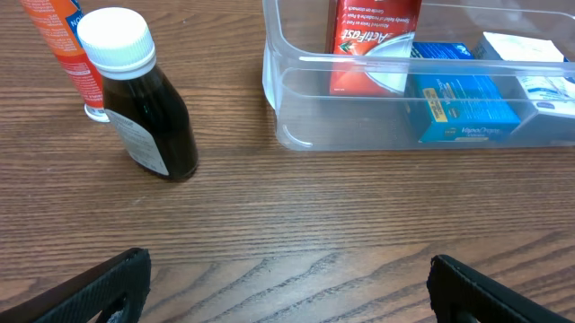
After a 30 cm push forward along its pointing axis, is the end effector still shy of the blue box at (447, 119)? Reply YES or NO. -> NO.
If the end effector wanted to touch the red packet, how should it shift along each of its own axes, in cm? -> Right by 7.0 cm, up by 6.7 cm, forward by 19.0 cm.
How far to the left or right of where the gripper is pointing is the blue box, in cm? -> Right by 12.3 cm.
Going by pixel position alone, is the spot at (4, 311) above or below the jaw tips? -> Below.
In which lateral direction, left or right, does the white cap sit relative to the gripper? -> Left.
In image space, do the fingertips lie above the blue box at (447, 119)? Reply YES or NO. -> NO.
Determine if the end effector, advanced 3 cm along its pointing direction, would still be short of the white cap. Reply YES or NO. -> YES.
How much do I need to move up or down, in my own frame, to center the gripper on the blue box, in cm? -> Up by 0.3 cm.
